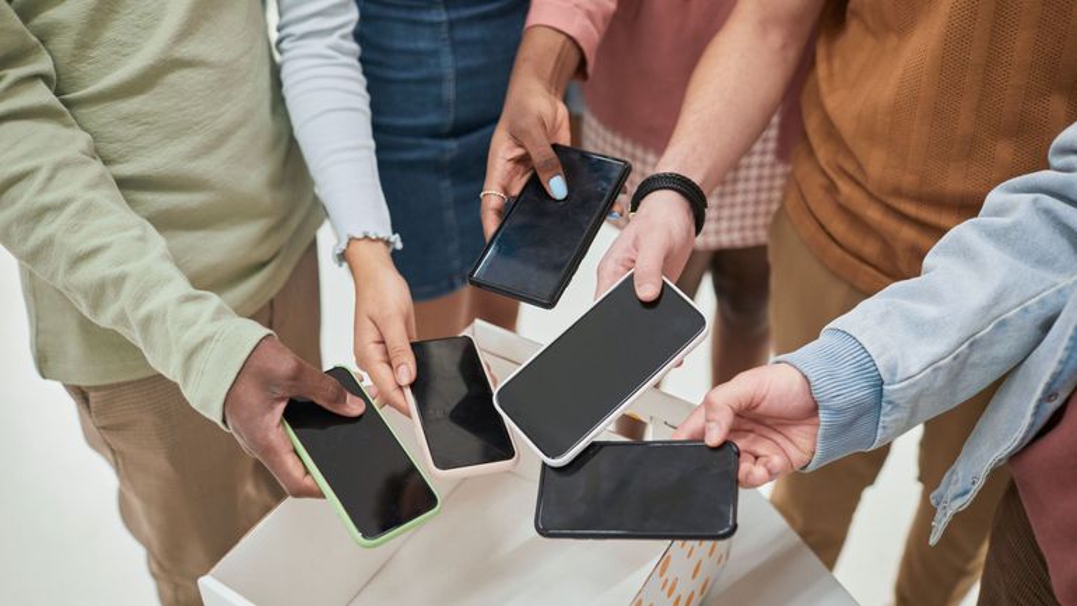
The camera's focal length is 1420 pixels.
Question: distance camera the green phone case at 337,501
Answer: 107.0 centimeters.

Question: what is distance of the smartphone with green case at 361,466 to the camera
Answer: 109.9 centimeters.

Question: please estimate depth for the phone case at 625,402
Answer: 110.0 centimeters.

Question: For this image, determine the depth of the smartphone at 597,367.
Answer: 112.3 centimeters.

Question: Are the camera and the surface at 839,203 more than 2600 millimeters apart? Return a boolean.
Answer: False

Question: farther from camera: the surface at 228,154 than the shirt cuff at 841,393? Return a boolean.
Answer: True

